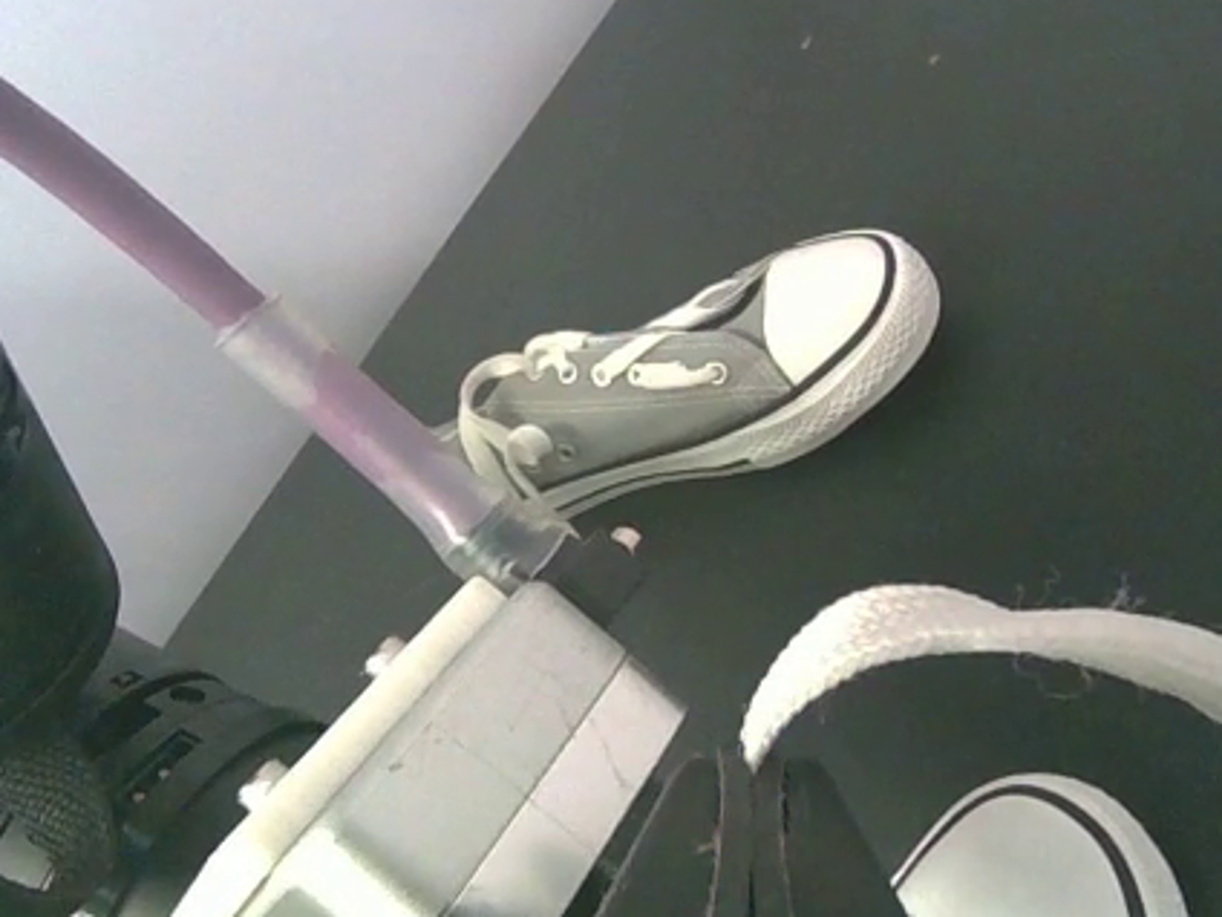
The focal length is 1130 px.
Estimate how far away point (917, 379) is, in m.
0.425
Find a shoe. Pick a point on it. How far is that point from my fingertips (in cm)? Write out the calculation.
Where the fingertips would meet: at (753, 814), depth ≈ 9.6 cm
Shoe: at (779, 353), depth ≈ 41.1 cm
Ahead = object depth − fingertip depth = 41.1 − 9.6 = 31.5 cm
Right of the fingertips ≈ 1.9 cm
Down from the fingertips ≈ -5.8 cm
Distance = √(ahead² + right² + down²) = √(31.5² + 1.9² + (-5.8)²) = 32.1 cm
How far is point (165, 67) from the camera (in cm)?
59.3
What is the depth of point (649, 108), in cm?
62.3
